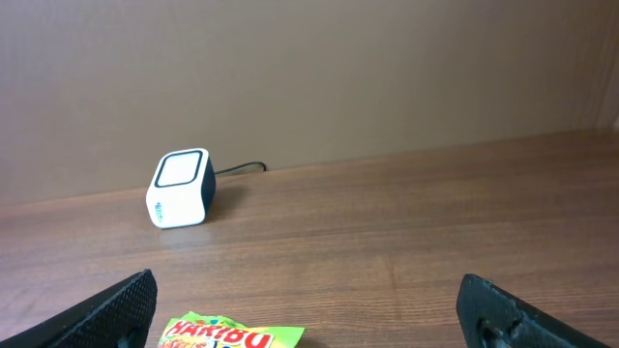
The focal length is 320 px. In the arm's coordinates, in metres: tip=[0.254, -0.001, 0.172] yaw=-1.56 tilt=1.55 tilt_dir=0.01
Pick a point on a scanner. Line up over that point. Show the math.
Scanner: at (181, 188)
Spot straight below the gripper: below the image
Offset right in the image ≈ -0.216 m
Offset up in the image ≈ 0.353 m
Image right, in the arm's axes = (cos(yaw), sin(yaw)) = (cos(-1.56), sin(-1.56)) = (0.011, -1.000)
Image up, in the arm's axes = (-sin(yaw), cos(yaw)) = (1.000, 0.011)
Move = offset right × image right + offset up × image up = -0.216 × (0.011, -1.000) + 0.353 × (1.000, 0.011) = (0.351, 0.220) m
New position = tip + move = (0.254, -0.001) + (0.351, 0.220) = (0.605, 0.219) m
Length of the move = √(0.351² + 0.220²) = 0.414 m
Already lined up (within 0.02 m)? 0.414 ≥ 0.02, so no
